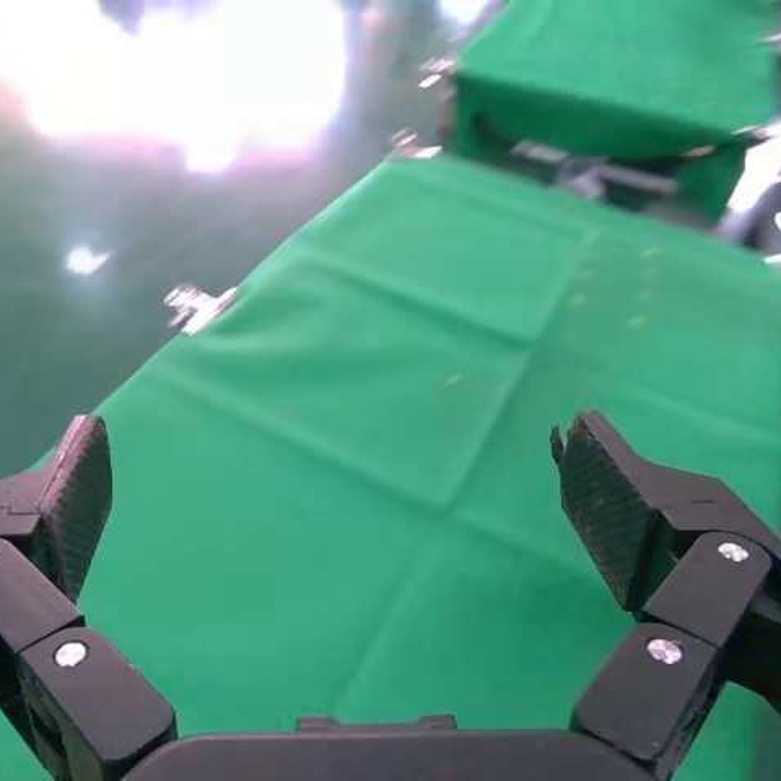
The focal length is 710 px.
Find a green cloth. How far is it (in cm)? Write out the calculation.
Position in the image: (630, 80)
Edges: (456, 107), (775, 107)
Size in the image = 775 - 456 = 319 px
True size ≈ 60.9 cm
Depth = focal length × true size / size in the image = 710 × 60.9 / 319 = 135.5 cm
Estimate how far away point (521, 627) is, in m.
0.55
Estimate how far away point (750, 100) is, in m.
1.36
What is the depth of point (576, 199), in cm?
101.9
